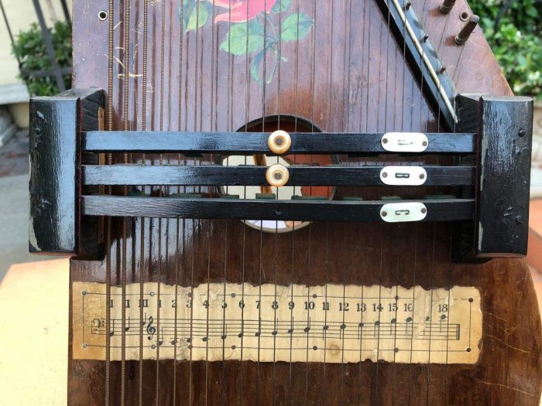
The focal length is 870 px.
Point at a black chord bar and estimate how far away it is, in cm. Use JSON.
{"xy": [267, 207], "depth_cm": 46.6}
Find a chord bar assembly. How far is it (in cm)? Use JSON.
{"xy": [467, 201], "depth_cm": 47.4}
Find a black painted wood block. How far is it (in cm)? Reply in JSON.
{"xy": [61, 174], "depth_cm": 46.2}
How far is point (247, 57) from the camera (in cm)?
51.3
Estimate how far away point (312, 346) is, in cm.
52.8
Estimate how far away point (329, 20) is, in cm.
51.6
